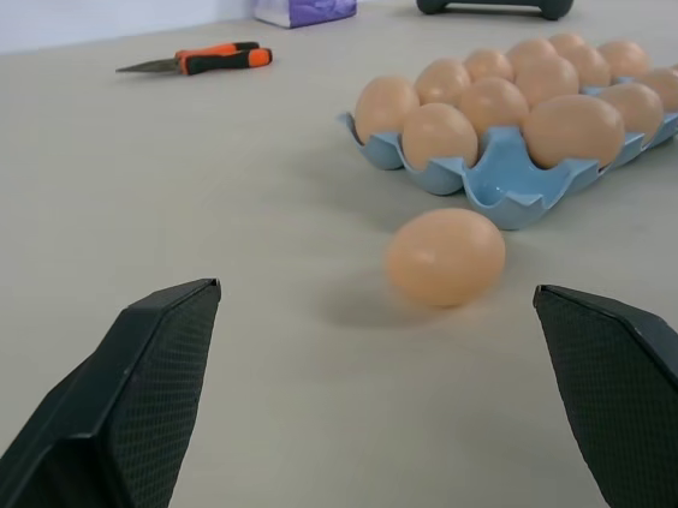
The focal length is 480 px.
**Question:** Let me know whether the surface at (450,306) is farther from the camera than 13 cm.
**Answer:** yes

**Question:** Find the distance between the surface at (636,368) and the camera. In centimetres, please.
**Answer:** about 6.7 cm

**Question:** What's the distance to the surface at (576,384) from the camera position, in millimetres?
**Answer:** about 83 mm

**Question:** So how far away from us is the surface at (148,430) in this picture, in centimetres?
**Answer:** about 6.6 cm

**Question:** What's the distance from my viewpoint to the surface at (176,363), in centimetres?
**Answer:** about 7.6 cm

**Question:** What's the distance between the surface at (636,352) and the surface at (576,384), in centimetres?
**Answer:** about 1.8 cm

